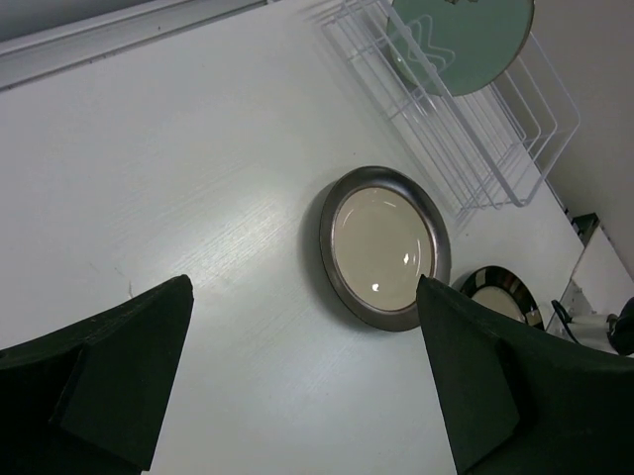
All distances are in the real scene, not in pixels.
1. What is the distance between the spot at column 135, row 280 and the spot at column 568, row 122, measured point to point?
A straight line from the spot at column 135, row 280 to the spot at column 568, row 122 would be 85 centimetres long.
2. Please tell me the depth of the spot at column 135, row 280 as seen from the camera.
From where the picture was taken, the spot at column 135, row 280 is about 37 centimetres away.
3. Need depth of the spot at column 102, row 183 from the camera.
The spot at column 102, row 183 has a depth from the camera of 38 centimetres.
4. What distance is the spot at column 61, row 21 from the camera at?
Seen from the camera, the spot at column 61, row 21 lies at a depth of 40 centimetres.
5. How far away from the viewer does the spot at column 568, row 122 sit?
Looking through the camera, the spot at column 568, row 122 is about 79 centimetres away.
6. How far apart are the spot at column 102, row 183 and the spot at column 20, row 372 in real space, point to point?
The Euclidean distance from the spot at column 102, row 183 to the spot at column 20, row 372 measures 36 centimetres.
